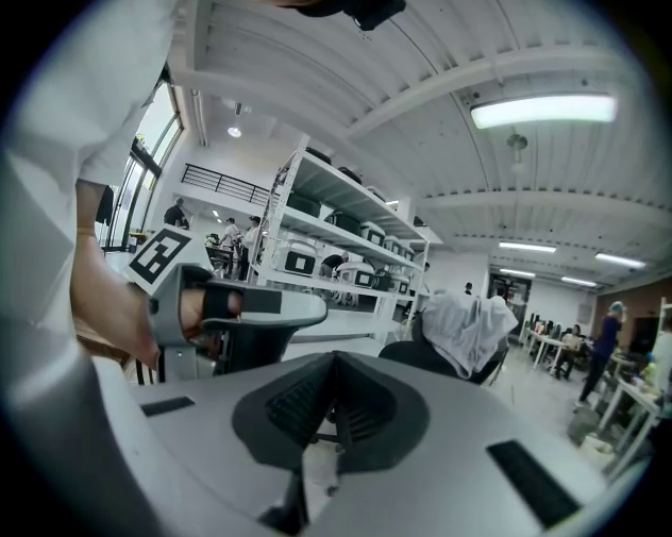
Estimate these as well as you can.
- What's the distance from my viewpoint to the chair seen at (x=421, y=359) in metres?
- 0.34 m.
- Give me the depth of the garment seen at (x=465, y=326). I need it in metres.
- 0.32 m.
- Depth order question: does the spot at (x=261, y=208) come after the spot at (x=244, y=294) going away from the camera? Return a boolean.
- True
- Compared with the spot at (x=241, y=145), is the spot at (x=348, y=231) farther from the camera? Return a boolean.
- False
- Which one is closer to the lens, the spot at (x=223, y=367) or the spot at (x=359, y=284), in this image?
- The spot at (x=223, y=367).
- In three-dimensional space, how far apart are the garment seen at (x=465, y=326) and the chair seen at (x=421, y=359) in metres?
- 0.14 m.
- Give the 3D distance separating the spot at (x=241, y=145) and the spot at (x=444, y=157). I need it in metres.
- 7.00 m.
